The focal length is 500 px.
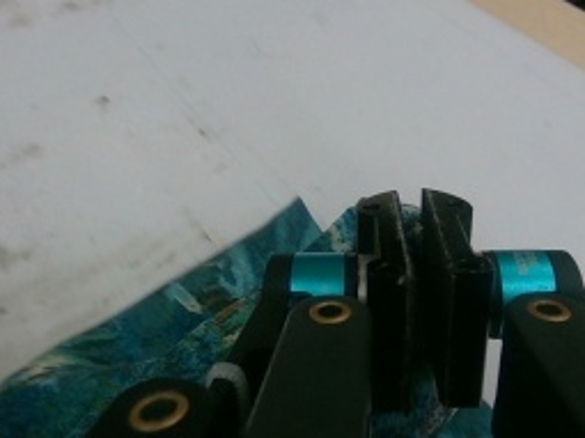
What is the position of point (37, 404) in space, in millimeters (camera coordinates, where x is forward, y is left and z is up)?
(208, 99, -74)

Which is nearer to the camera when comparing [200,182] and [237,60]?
[200,182]

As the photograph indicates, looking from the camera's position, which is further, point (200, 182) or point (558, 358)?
point (200, 182)

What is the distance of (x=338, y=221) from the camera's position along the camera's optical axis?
24.6cm

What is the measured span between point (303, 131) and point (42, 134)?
156 mm

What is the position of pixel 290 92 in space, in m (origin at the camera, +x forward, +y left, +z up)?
(0.312, 0.000, 0.077)

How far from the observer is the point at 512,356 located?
0.069m

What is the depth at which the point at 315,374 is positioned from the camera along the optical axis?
0.197ft

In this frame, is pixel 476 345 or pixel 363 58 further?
pixel 363 58

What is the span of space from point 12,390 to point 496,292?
0.681 feet

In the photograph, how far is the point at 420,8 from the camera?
1.144 feet

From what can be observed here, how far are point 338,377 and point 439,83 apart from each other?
275 millimetres

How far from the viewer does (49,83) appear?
34.7 centimetres

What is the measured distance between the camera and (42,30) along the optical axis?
0.386 meters

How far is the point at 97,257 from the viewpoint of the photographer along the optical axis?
25.7 centimetres

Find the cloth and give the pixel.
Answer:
(102, 400)

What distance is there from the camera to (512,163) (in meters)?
0.255

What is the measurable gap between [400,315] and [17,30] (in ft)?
1.313
